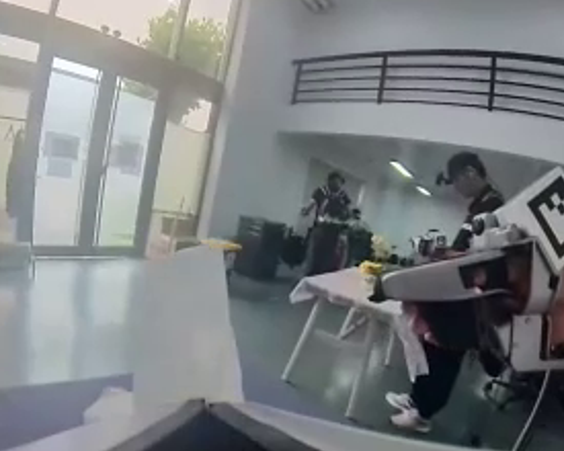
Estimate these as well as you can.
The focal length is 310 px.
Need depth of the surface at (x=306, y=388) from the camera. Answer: I'd say 208.5 centimetres.
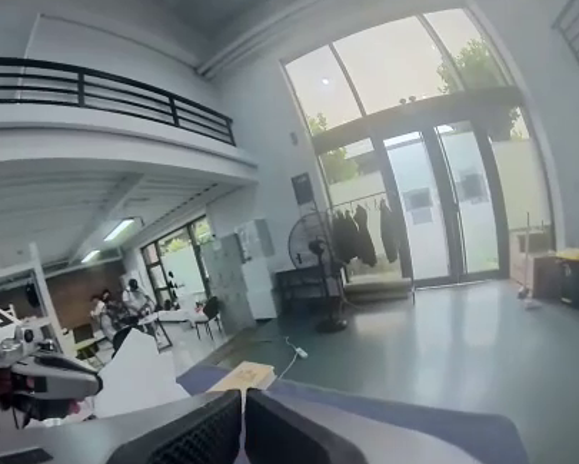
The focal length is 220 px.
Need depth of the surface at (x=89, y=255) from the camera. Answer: I'd say 365.8 centimetres.
